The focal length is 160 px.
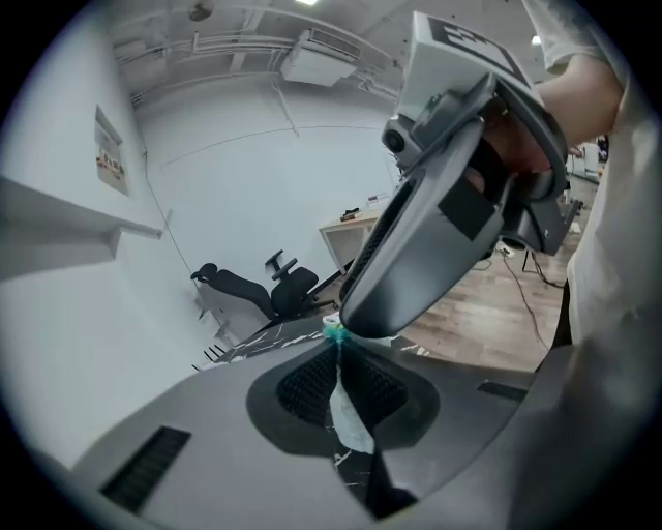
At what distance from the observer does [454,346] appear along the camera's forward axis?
767mm

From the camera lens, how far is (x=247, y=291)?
3.891ft

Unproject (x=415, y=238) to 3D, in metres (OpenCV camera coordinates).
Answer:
(0.038, -0.011, 0.069)

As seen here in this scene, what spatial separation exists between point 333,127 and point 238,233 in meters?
2.086

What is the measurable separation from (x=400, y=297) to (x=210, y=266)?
1.595m

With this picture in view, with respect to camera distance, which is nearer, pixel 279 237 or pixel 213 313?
pixel 213 313

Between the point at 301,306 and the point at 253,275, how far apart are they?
64.6 centimetres

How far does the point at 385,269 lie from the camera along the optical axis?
0.248ft

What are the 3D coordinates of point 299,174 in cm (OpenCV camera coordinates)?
(-43.2, -107.7, 174.6)

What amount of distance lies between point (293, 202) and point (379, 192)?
166.7 cm

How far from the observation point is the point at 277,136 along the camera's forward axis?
5.004 feet

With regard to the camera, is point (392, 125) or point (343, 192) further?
point (343, 192)

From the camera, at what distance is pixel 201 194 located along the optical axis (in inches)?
45.53

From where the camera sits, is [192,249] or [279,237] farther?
[279,237]

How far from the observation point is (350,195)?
2.247 metres

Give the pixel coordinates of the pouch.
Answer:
(349, 418)

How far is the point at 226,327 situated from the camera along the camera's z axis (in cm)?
128.6

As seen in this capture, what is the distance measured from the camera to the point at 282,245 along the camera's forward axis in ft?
5.597

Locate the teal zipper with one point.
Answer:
(334, 332)
